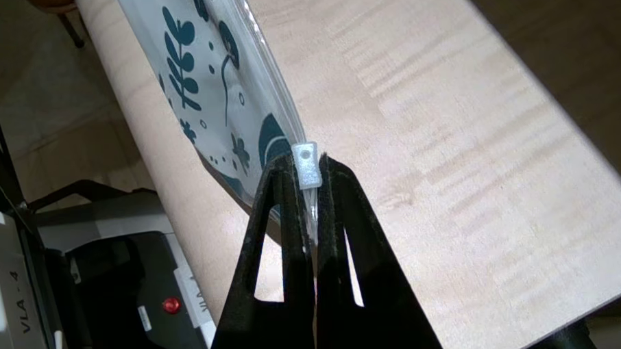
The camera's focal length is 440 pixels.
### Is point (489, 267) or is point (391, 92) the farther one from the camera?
Point (391, 92).

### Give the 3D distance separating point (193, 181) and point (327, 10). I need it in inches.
5.2 inches.

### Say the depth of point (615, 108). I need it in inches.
9.6 inches.

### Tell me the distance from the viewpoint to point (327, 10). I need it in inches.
10.8 inches.

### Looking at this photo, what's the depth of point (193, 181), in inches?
9.5 inches.

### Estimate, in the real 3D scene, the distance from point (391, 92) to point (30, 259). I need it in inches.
15.5 inches.

